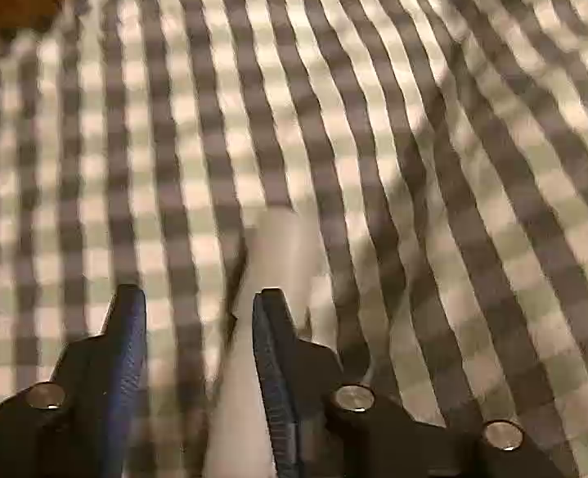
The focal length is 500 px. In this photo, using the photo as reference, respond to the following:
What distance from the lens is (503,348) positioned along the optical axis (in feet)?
0.386

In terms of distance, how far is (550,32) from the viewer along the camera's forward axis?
0.162 metres

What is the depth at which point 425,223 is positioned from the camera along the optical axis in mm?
160

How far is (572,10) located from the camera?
0.533 feet

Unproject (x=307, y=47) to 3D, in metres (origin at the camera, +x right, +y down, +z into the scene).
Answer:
(0.007, -0.080, 0.204)

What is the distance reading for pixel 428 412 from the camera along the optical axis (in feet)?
0.413

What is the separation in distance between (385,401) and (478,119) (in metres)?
0.115

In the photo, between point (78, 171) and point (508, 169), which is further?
point (78, 171)

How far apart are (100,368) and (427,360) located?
0.281 ft

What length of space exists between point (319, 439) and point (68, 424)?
40 millimetres

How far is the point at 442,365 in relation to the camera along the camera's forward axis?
0.128 metres

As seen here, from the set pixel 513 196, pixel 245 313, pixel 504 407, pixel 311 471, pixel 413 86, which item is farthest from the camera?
pixel 413 86

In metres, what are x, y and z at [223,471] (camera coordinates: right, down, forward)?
(-0.019, 0.073, 0.144)

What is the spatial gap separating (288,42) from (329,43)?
0.018m

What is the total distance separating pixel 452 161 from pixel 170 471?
136 mm

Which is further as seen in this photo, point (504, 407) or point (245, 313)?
point (245, 313)

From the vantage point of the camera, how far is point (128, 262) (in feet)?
0.547

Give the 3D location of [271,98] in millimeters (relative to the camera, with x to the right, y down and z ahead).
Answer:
(-8, -55, 193)

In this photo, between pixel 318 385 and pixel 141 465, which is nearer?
pixel 318 385

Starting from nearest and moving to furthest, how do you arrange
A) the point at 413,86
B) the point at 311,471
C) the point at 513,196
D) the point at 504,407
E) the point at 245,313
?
the point at 311,471 → the point at 504,407 → the point at 513,196 → the point at 245,313 → the point at 413,86

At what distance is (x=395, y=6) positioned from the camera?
21.6cm

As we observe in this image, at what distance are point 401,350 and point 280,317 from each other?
49 mm

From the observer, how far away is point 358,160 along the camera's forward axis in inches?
7.36
